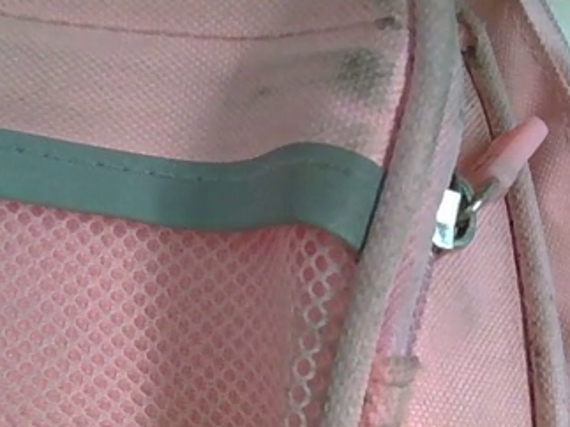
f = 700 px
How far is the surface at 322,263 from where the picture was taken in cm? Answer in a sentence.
Its depth is about 7.6 centimeters.
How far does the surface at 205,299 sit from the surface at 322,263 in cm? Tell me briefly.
Estimated: 2.4 centimeters.
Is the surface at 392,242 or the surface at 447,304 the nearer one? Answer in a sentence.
That would be the surface at 392,242.
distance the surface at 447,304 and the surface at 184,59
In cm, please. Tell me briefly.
Somewhere around 5.3 centimeters.
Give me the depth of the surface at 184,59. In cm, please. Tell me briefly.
10.3 centimeters.
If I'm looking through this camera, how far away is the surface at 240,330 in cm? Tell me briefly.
Estimated at 9.1 centimeters.
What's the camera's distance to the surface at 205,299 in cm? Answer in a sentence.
It's about 9.4 centimeters away.
